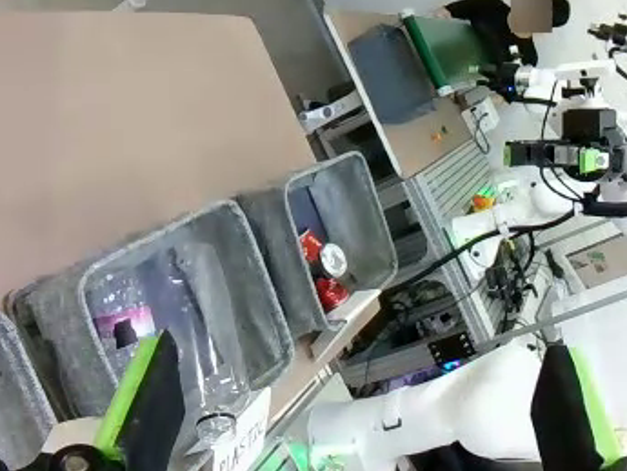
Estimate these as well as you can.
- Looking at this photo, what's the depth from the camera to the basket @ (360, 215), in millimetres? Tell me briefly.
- The basket @ (360, 215) lies at roughly 1138 millimetres from the camera.
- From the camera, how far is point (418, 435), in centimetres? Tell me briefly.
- Point (418, 435) appears at a camera distance of 103.1 centimetres.
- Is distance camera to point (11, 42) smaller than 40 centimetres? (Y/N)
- N
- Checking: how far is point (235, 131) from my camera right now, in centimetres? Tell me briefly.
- The distance from the camera to point (235, 131) is 102.0 centimetres.
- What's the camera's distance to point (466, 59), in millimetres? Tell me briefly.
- In camera coordinates, point (466, 59) has a depth of 2407 millimetres.
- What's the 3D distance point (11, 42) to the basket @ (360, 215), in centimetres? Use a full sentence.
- A straight line from point (11, 42) to the basket @ (360, 215) would be 65.1 centimetres long.
